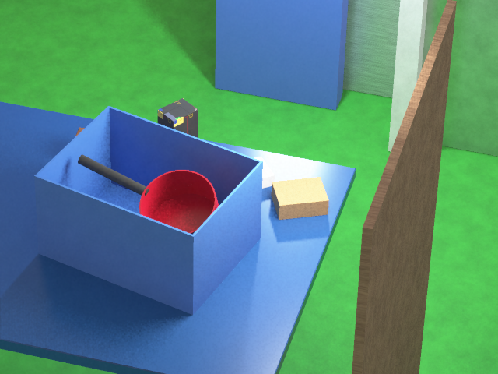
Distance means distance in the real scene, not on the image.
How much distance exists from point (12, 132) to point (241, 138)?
1388 mm

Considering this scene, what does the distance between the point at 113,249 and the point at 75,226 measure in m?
0.10

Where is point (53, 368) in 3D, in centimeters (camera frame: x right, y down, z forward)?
(-51.5, 47.8, 541.4)

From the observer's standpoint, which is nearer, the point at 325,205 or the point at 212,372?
the point at 212,372

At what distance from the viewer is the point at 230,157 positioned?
14.931 feet

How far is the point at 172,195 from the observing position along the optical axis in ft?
15.07

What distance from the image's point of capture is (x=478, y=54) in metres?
5.97

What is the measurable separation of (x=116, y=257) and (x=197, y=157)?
31.0 cm

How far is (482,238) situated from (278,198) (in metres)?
1.33

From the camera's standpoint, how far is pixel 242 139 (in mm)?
6218

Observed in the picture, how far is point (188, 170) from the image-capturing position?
4641mm

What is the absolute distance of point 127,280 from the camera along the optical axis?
4.49 metres

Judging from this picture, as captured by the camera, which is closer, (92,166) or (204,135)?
(92,166)

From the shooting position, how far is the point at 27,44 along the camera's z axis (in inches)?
259.22

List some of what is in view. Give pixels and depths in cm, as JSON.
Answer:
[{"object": "box", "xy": [299, 198], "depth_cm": 470.1}]

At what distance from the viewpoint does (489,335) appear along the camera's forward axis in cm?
555.5

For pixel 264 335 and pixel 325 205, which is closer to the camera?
pixel 264 335

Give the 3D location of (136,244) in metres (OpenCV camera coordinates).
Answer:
(-0.241, 0.123, 4.412)
